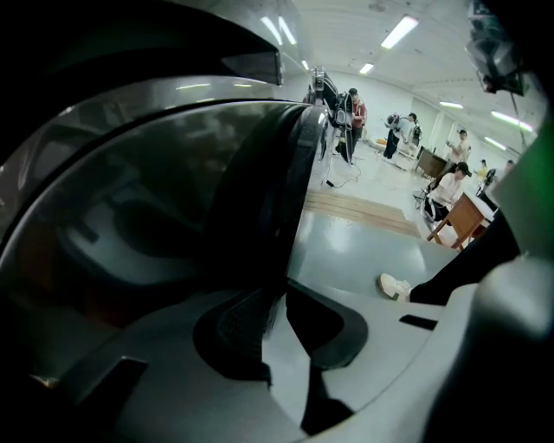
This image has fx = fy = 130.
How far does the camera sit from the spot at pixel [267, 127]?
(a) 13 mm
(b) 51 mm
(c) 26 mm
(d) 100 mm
d
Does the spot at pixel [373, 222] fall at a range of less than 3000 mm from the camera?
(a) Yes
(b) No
a
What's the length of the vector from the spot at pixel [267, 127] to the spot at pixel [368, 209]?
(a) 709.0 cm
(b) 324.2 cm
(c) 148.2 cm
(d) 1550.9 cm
c
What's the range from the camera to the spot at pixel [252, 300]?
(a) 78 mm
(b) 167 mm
a
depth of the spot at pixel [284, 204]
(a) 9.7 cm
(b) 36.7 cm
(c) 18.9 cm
a
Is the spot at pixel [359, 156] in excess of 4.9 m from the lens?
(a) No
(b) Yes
a
